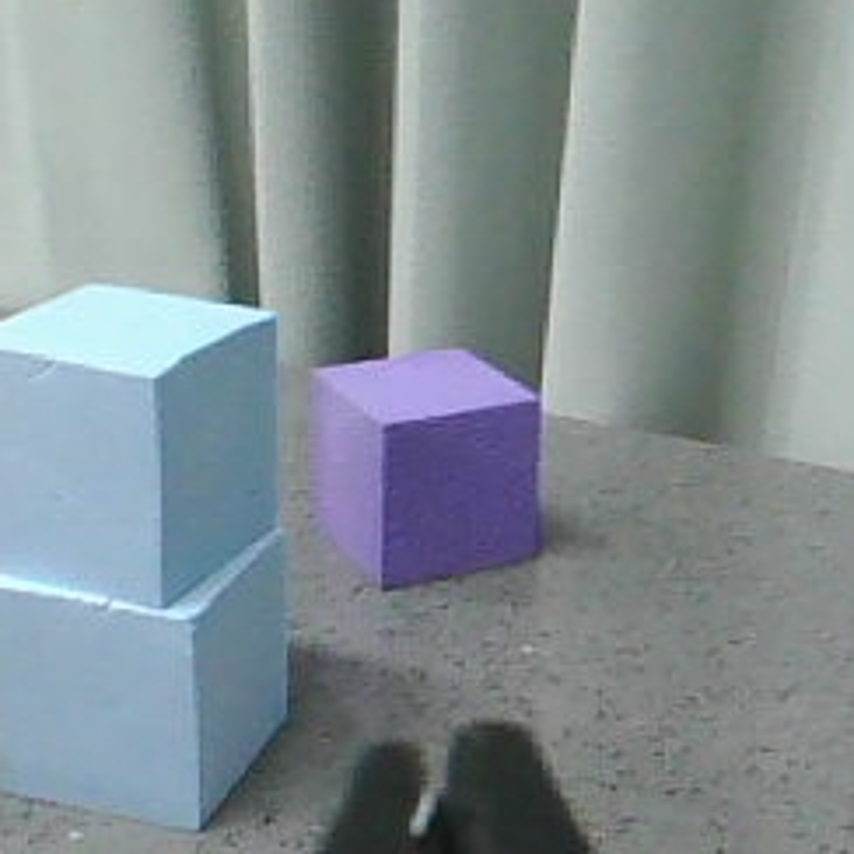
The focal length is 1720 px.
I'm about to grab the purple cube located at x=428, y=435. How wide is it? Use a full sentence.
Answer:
In reality, the purple cube located at x=428, y=435 is 7.9 centimeters wide.
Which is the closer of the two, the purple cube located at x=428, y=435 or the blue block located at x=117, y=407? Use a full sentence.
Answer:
Measured from the camera, the closer of the purple cube located at x=428, y=435 and the blue block located at x=117, y=407 is the blue block.
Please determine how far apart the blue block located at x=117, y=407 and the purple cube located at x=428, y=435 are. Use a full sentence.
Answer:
The distance separating the blue block located at x=117, y=407 and the purple cube located at x=428, y=435 is roughly 16.8 centimeters.
